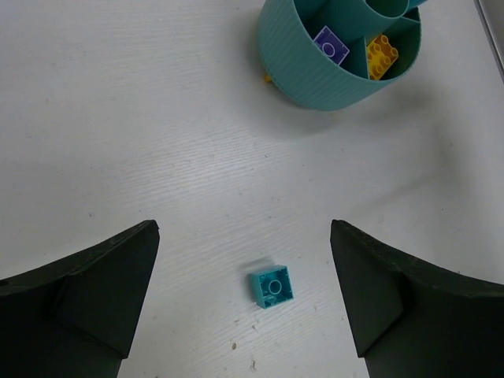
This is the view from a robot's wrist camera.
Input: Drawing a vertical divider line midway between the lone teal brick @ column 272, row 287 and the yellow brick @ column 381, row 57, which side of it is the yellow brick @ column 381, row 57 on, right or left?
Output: Right.
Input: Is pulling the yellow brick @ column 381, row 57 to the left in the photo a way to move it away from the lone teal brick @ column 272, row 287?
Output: No.
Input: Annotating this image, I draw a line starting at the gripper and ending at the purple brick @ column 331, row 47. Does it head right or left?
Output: Right.
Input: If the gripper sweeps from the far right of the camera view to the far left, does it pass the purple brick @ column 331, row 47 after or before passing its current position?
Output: Before.
